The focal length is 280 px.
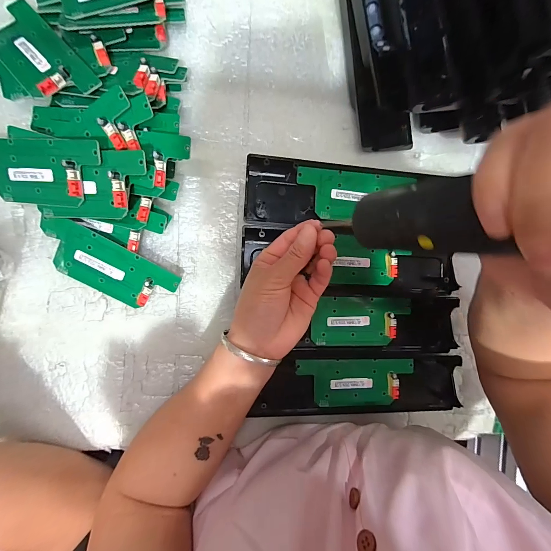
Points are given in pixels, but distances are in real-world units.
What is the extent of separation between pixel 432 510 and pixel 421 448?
0.148ft

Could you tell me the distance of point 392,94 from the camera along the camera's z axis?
0.949 ft

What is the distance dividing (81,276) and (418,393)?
1.288 feet

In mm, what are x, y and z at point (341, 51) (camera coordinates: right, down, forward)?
(74, -253, 313)

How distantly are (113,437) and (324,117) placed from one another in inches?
16.40

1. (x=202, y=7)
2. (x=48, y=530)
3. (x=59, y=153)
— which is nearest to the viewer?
(x=59, y=153)

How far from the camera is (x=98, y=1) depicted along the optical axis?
0.879 ft

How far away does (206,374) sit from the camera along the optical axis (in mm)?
240

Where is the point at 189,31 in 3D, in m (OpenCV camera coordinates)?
(-0.091, -0.258, 0.293)

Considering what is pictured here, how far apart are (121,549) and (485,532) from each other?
0.24 m

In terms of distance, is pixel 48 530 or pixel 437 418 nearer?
pixel 48 530

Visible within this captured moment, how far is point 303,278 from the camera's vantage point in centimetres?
24.7

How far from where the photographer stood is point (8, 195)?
25.9 centimetres

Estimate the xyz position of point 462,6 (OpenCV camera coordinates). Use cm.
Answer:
(17.8, -25.5, 26.2)

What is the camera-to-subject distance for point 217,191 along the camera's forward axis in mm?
299

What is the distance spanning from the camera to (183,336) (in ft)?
0.98

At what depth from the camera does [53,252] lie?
27.8cm

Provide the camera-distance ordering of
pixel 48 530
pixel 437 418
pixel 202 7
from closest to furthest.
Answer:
pixel 48 530
pixel 202 7
pixel 437 418

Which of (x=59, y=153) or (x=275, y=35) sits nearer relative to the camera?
(x=59, y=153)

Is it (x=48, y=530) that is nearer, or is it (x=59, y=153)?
(x=59, y=153)

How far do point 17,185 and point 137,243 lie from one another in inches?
4.42

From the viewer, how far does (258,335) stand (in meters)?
0.23

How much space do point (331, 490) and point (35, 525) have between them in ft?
0.90
